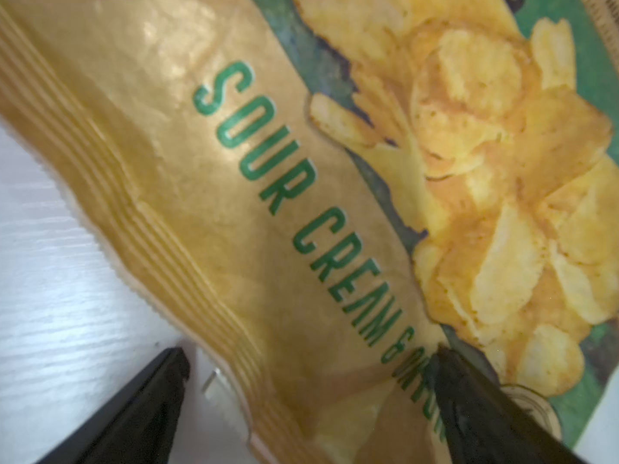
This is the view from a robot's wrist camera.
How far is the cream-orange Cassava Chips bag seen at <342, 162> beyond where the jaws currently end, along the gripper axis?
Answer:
1.6 cm.
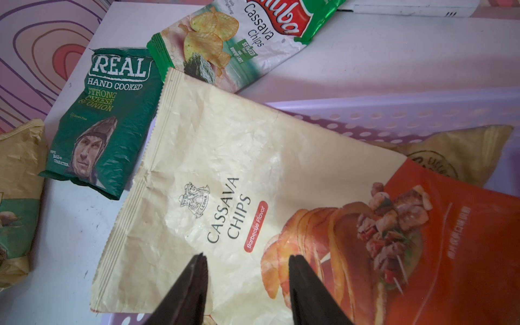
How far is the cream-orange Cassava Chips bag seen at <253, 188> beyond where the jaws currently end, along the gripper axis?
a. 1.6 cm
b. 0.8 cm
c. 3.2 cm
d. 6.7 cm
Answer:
d
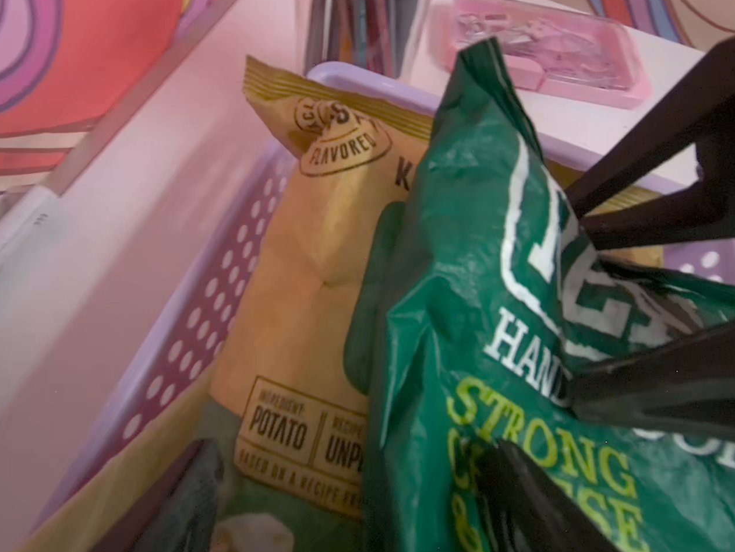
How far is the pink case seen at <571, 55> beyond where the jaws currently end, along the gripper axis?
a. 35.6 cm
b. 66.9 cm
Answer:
a
